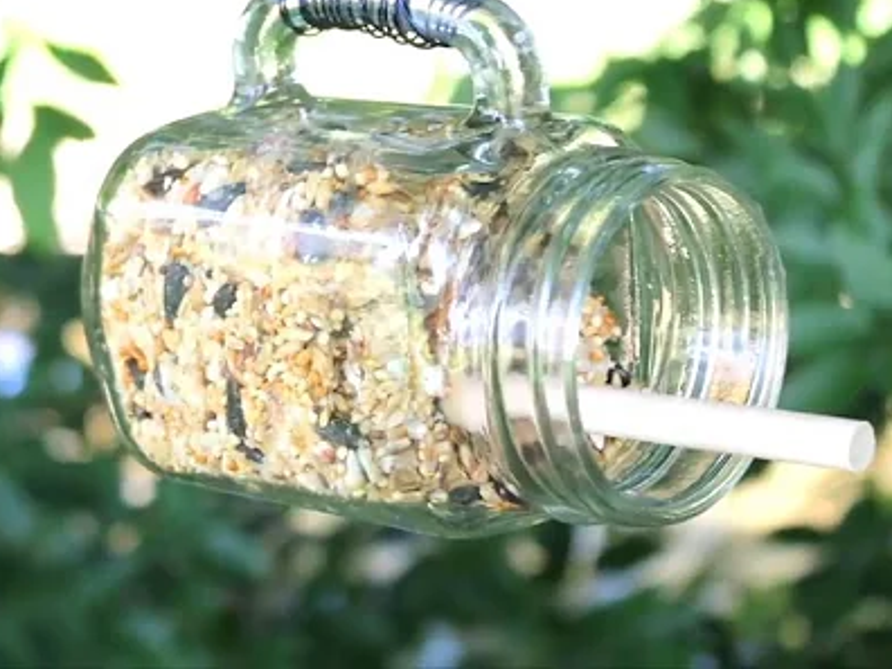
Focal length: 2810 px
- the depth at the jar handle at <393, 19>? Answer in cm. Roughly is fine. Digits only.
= 52
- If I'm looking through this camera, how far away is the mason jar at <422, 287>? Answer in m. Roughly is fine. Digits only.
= 0.50
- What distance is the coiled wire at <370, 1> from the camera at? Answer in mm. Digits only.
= 524
